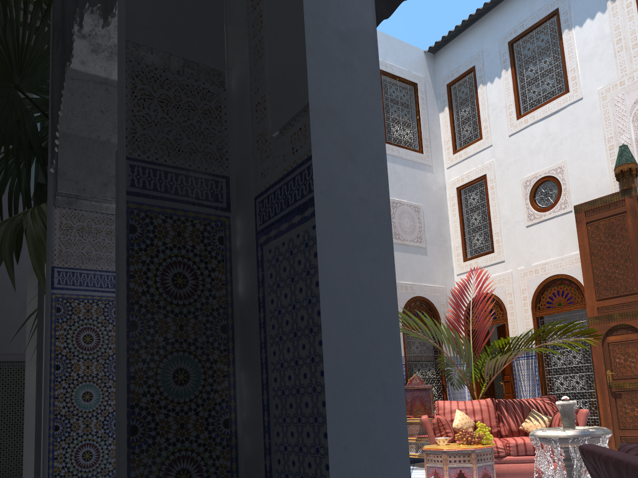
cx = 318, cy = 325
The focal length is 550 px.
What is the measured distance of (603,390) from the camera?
5139mm

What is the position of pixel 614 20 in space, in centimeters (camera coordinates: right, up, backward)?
(286, 296, -529)

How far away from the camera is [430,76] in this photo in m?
7.22

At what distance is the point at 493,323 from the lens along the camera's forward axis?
250 inches

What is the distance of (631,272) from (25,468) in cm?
530

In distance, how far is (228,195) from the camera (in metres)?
1.42

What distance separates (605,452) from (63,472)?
1.84 m

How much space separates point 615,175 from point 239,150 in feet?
16.0

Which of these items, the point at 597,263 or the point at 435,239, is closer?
the point at 597,263

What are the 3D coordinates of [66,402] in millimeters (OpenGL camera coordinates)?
(-978, -299, -2113)

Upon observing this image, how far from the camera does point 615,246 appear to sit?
512 centimetres

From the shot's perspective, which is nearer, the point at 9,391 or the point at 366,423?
the point at 366,423

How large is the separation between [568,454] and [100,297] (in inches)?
97.3

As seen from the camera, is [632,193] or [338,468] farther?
[632,193]

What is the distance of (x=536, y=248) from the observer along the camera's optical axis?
19.4ft

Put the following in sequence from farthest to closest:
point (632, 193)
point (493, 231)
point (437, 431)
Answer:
point (493, 231) → point (632, 193) → point (437, 431)

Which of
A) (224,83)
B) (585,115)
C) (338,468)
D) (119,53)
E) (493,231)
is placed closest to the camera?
(338,468)

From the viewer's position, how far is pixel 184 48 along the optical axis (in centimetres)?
141

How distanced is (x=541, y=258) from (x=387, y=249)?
553cm

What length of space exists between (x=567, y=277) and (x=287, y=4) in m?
5.15

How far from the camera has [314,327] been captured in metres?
1.06

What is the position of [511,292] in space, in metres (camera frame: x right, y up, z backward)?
(2.17, 0.37, -6.16)

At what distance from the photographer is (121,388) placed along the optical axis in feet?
3.80
